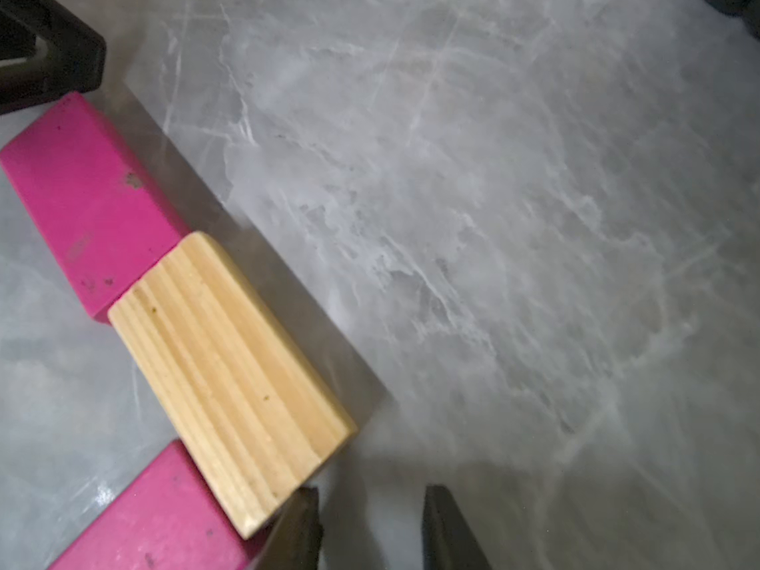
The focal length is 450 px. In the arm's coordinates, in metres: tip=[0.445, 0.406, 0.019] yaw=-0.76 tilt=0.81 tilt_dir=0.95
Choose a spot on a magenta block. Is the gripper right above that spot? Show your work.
Magenta block: pixel (119, 569)
Spot straight below the gripper: (374, 508)
Gap right in the image ≈ -0.050 m
Gap up in the image ≈ -0.010 m
Image right, in the arm's axes = (cos(yaw), sin(yaw)) = (cos(-0.76), sin(-0.76)) = (0.725, -0.689)
Image up, in the arm's axes = (-sin(yaw), cos(yaw)) = (0.689, 0.725)
Move = gap right × image right + gap up × image up = -0.050 × (0.725, -0.689) + (-0.010) × (0.689, 0.725) = (-0.043, 0.027) m
Target = tip + move = (0.445, 0.406) + (-0.043, 0.027) = (0.402, 0.433) m
Length of the move = √((-0.043)² + 0.027²) = 0.051 m
Lined up (within 0.02 m)? 0.051 ≥ 0.02, so no
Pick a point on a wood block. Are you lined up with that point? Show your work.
Wood block: pixel (230, 378)
Spot straight below the gripper: (374, 508)
Gap right in the image ≈ -0.030 m
Gap up in the image ≈ 0.026 m
Image right, in the arm's axes = (cos(yaw), sin(yaw)) = (cos(-0.76), sin(-0.76)) = (0.725, -0.689)
Image up, in the arm's axes = (-sin(yaw), cos(yaw)) = (0.689, 0.725)
Move = gap right × image right + gap up × image up = -0.030 × (0.725, -0.689) + 0.026 × (0.689, 0.725) = (-0.004, 0.040) m
Target = tip + move = (0.445, 0.406) + (-0.004, 0.040) = (0.441, 0.446) m
Length of the move = √((-0.004)² + 0.040²) = 0.040 m
Lined up (within 0.02 m)? 0.040 ≥ 0.02, so no
